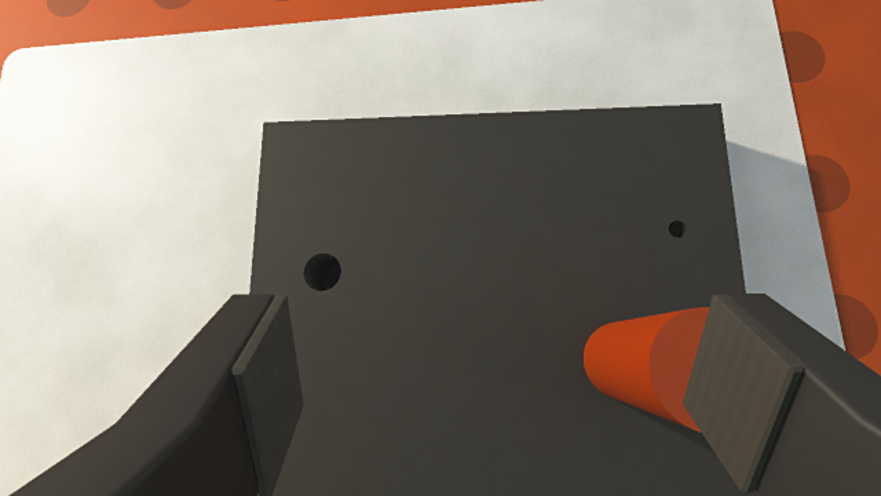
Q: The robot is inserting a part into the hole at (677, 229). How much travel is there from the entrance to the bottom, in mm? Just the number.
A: 8
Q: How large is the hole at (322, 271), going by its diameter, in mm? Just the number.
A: 15
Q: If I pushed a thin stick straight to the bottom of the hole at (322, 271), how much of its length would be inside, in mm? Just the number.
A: 22
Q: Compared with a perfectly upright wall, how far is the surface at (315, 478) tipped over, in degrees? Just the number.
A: 90
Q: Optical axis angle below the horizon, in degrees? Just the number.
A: 77
